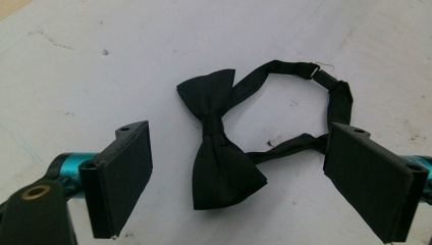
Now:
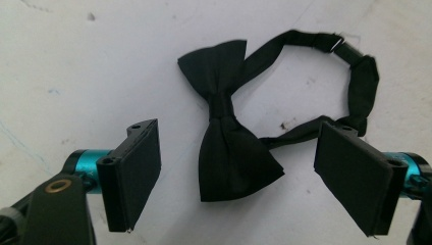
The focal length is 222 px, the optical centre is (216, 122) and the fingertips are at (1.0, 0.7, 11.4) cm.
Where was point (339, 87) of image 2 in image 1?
[319, 108]
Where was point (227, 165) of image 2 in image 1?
[217, 177]
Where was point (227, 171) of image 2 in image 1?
[217, 182]
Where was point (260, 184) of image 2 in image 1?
[246, 193]
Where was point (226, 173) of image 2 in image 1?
[216, 183]
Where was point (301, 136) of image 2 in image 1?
[284, 151]
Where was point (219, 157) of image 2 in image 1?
[210, 169]
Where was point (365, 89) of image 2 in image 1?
[341, 109]
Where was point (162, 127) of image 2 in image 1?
[161, 143]
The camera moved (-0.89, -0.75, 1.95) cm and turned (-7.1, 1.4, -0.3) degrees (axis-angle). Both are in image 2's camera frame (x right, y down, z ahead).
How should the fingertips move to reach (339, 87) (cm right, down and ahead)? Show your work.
Match in image 1: (319, 108)
Lens distortion: small
Without the rotation = (319, 108) rotated by (7.1, -1.4, 0.3) degrees = (314, 81)
Disparity in x = 314 - 339 = -25 px
Pixels from centre = 314 - 216 = 98 px
Depth = (focal length * move right - pixels from centre * move ahead) / disparity = (222 * (-0.89) - 98 * 1.95) / (-25) = (-197.58 - 191.1) / (-25) = -388.68 / (-25) = 15.5 cm
Right of the camera ~ 8.7 cm
Down from the camera ~ -2.5 cm
From the fingertips = (right, down, depth) - fingertips = (8.7, -2.5, 15.5) - (1.0, 0.7, 11.4) = (7.7, -3.2, 4.1) cm
Between the fingers? no
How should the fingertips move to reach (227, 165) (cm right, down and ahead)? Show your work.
Match in image 1: (217, 177)
Lens distortion: small
Without the rotation = (217, 177) rotated by (7.1, -1.4, 0.3) degrees = (211, 149)
Disparity in x = 211 - 227 = -16 px
Pixels from centre = 211 - 216 = -5 px
Depth = (focal length * move right - pixels from centre * move ahead) / disparity = (222 * (-0.89) - (-5) * 1.95) / (-16) = (-197.58 - (-9.75)) / (-16) = -187.83 / (-16) = 11.7 cm
Right of the camera = (x - centre x) * depth / focal length = (227 - 216) * 11.7 / 222 = 0.6 cm
Down from the camera = (y - centre y) * depth / focal length = (165 - 122) * 11.7 / 222 = 2.3 cm
From the fingertips = (right, down, depth) - fingertips = (0.6, 2.3, 11.7) - (1.0, 0.7, 11.4) = (-0.4, 1.6, 0.3) cm
Between the fingers? maybe
